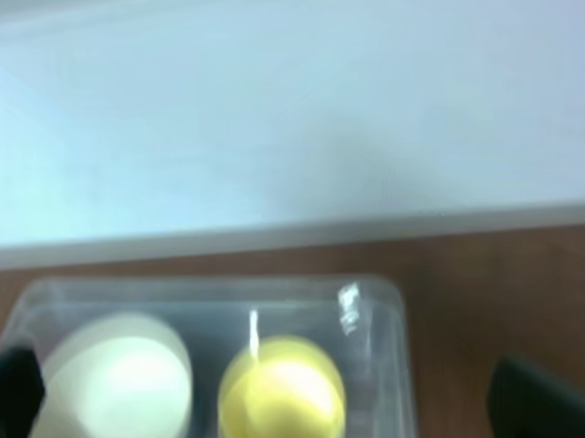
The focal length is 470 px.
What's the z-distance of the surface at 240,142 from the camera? 52.9cm.
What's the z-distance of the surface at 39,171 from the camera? 57.1cm.
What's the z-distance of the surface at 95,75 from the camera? 46.1cm.
